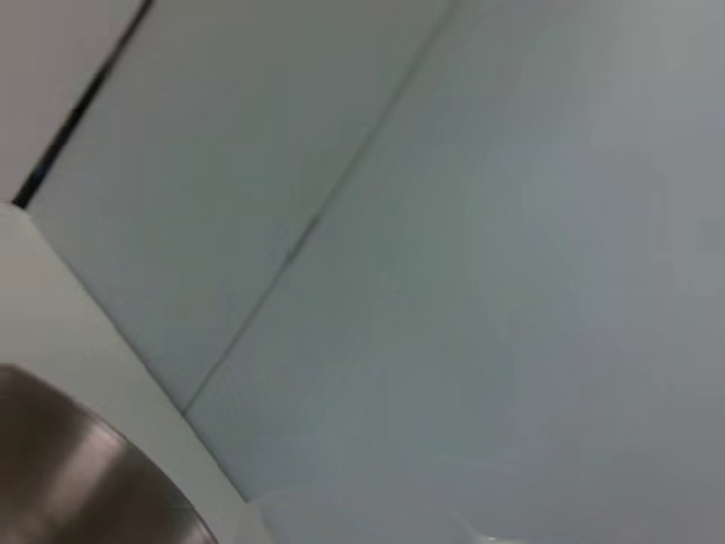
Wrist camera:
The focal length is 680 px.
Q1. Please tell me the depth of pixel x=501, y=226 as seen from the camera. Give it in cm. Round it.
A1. 47 centimetres

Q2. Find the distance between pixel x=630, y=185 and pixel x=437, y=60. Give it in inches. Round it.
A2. 8 inches

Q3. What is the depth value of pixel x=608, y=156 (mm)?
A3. 438 millimetres

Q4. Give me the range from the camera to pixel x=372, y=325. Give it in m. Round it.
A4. 0.50 metres

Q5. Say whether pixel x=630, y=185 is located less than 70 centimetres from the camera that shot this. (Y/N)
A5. Y

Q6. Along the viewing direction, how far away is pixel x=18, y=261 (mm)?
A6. 665 millimetres

